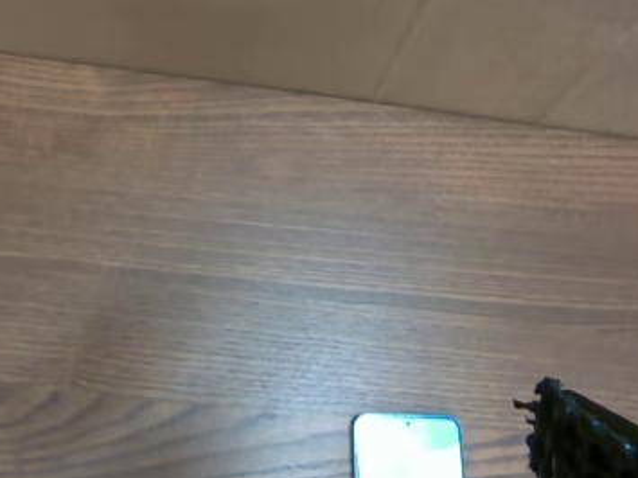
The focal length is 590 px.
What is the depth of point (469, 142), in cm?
49.4
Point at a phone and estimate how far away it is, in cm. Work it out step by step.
Location: (408, 442)
Edges: (354, 471), (464, 471)
Apparent size = 464 - 354 = 110 px
True size ≈ 7.5 cm
Distance = focal length × true size / apparent size = 590 × 7.5 / 110 = 40.2 cm
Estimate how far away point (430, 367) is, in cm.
42.4
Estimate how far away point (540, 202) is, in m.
0.481
